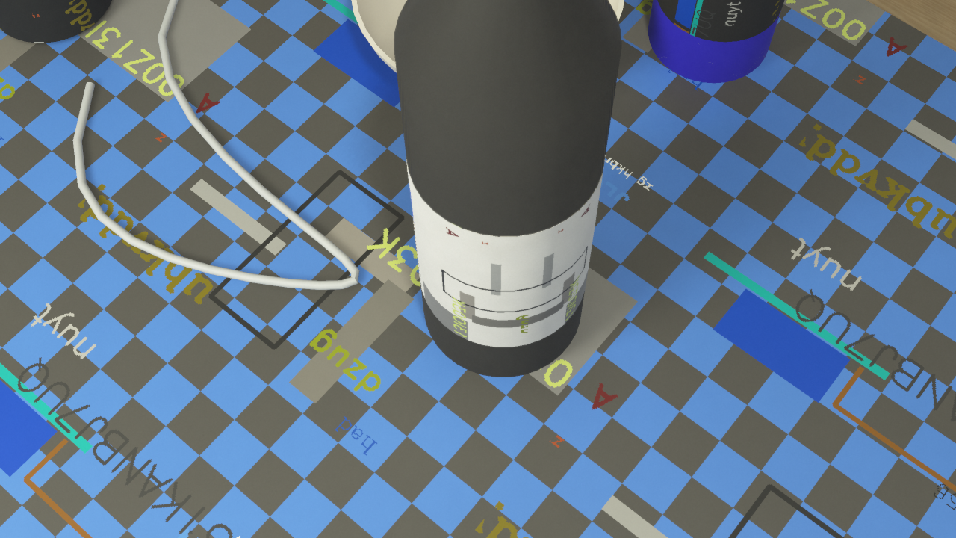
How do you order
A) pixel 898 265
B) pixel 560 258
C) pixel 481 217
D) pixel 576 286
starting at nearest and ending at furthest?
pixel 481 217
pixel 560 258
pixel 576 286
pixel 898 265

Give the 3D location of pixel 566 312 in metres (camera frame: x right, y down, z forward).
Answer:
(0.045, 0.022, 0.612)

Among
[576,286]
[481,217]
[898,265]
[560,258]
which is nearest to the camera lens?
[481,217]

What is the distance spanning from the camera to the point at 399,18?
47.1 centimetres

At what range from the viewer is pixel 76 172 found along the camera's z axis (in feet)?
2.336

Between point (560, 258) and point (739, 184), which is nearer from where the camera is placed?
point (560, 258)

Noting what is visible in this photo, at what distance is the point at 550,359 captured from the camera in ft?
2.137

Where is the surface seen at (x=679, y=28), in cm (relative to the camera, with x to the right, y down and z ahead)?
(11.8, -14.1, 71.2)

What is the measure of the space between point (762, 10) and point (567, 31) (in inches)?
11.53

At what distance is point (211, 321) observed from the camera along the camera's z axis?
26.39 inches

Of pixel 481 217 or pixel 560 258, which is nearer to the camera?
pixel 481 217

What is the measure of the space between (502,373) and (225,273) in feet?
0.545

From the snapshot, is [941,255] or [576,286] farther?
[941,255]

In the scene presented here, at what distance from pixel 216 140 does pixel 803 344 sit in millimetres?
358

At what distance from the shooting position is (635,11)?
2.522 ft

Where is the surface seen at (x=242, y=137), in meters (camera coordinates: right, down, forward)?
(-0.141, -0.079, 0.727)

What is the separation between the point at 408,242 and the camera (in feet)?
2.272

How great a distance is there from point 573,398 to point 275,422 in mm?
159

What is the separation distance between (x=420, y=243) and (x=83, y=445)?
21.9 cm

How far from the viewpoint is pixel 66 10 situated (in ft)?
2.415

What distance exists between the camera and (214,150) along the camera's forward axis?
2.361ft

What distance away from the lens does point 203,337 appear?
2.185 ft

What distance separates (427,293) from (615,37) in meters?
0.200
